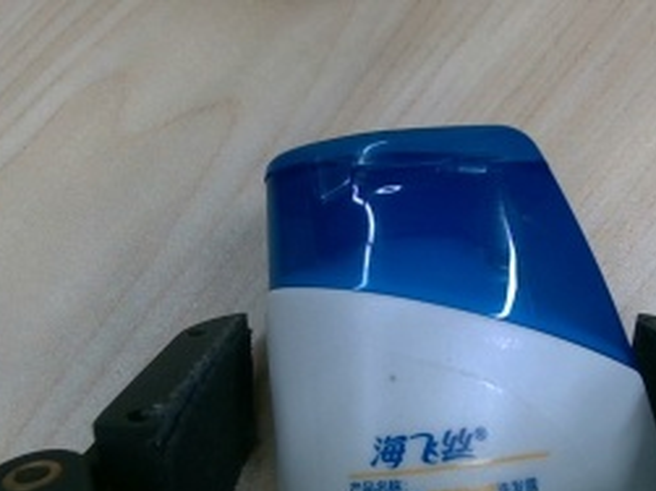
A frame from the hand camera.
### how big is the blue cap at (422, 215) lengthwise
Roughly 4.8 centimetres

